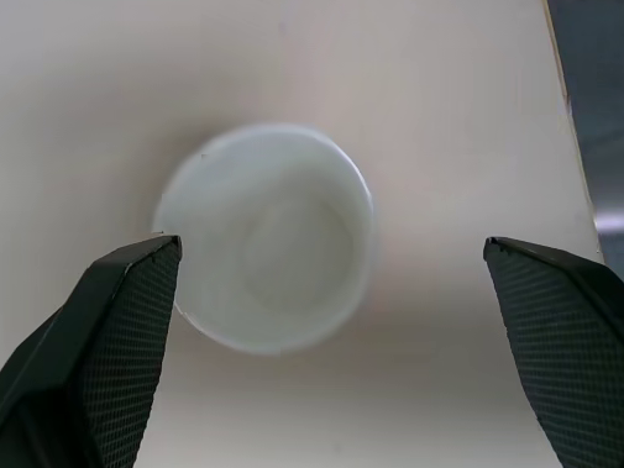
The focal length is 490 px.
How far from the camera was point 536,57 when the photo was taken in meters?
0.238

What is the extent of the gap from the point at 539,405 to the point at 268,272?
16.2 cm

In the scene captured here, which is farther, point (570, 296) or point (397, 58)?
point (397, 58)

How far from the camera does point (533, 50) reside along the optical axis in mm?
239

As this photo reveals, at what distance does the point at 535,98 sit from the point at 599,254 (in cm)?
7.9

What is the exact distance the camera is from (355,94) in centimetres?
24.2

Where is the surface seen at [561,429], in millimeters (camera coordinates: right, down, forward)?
(40, 31, 81)

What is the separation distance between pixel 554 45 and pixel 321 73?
0.113 metres

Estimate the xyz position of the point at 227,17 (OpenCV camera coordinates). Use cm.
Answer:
(-4.4, -11.5, 25.1)

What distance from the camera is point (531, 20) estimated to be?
0.239 meters

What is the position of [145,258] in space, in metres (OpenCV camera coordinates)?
(-0.029, 0.004, 0.083)

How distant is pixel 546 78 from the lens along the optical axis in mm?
237

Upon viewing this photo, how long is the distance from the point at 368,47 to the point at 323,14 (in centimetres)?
3.0

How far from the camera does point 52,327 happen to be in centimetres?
6.4

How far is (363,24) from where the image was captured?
9.64 inches

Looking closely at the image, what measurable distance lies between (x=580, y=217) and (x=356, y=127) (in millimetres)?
112

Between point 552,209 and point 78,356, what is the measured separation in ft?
0.740

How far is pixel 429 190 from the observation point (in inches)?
9.26

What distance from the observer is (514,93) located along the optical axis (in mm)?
238
